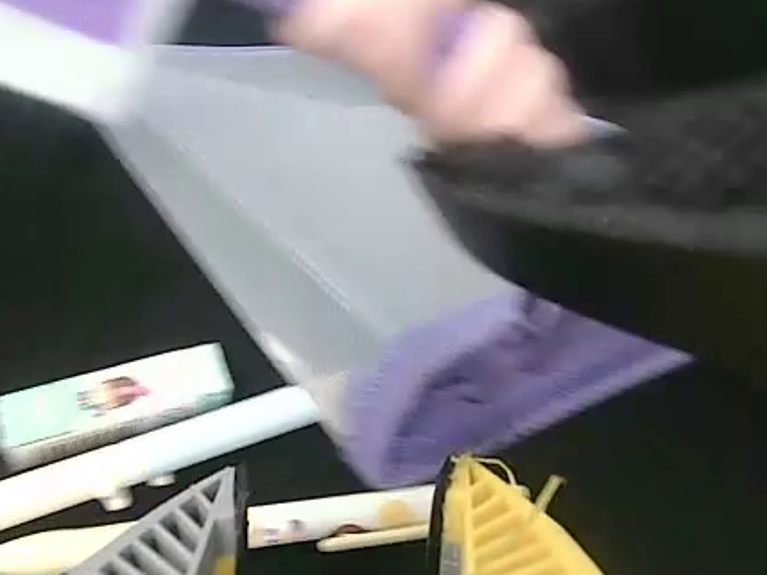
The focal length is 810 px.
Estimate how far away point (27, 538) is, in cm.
21.1
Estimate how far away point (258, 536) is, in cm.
21.6
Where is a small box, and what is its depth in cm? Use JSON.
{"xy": [113, 398], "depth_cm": 22.6}
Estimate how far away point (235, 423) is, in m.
0.23
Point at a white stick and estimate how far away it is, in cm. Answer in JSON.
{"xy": [63, 480], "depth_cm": 21.1}
